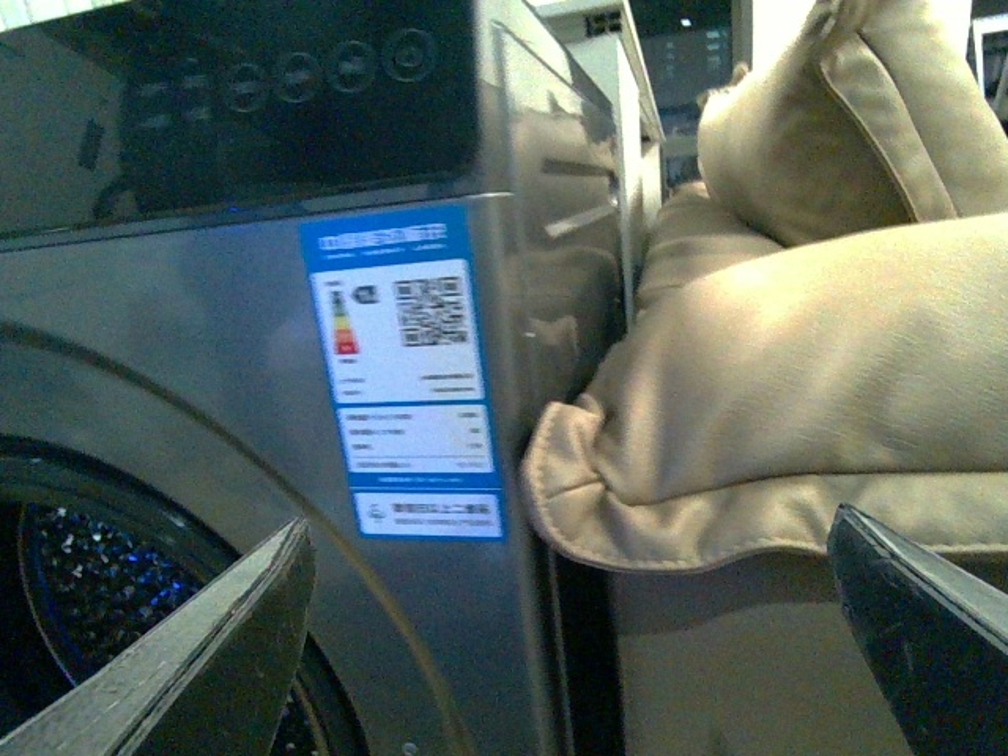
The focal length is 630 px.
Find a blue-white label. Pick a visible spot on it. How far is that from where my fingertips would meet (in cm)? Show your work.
Where the fingertips would meet: pixel (553, 526), depth ≈ 10.0 cm
Blue-white label: pixel (411, 370), depth ≈ 24.1 cm
Ahead = object depth − fingertip depth = 24.1 − 10.0 = 14.1 cm
Right of the fingertips ≈ -4.3 cm
Down from the fingertips ≈ -2.8 cm
Total distance = √(ahead² + right² + down²) = √(14.1² + (-4.3)² + (-2.8)²) = 15.0 cm
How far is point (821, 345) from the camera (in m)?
0.240
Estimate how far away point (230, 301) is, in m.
0.251
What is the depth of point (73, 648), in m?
0.620
